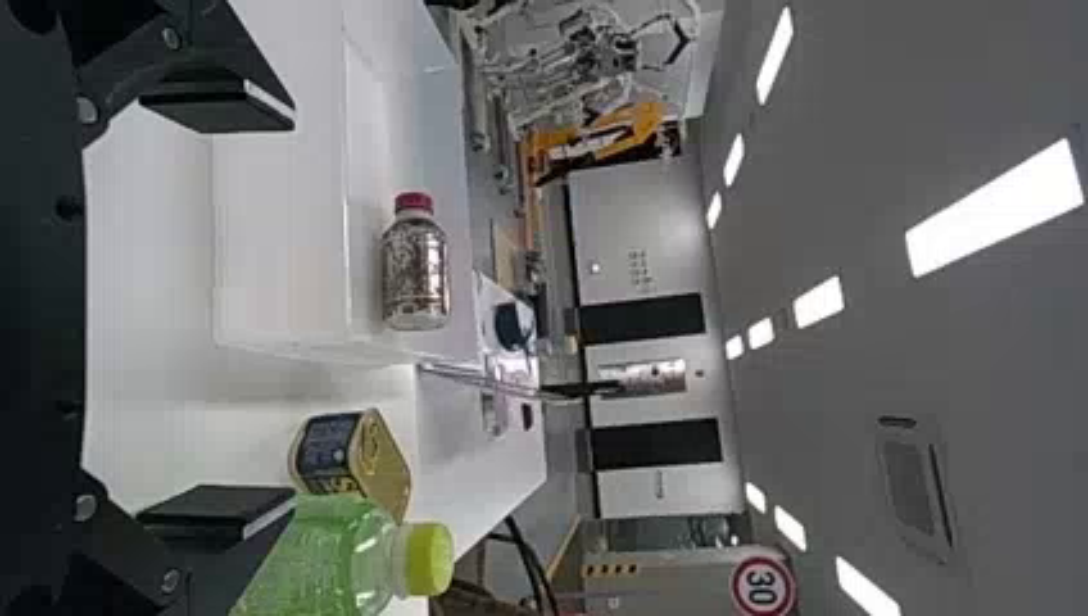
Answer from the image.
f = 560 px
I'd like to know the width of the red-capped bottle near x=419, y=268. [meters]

roughly 0.058 meters

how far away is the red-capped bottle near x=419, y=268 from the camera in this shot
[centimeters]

roughly 50.7 centimeters

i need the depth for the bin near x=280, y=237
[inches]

roughly 12.8 inches

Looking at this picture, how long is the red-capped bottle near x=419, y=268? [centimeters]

roughly 13.4 centimeters

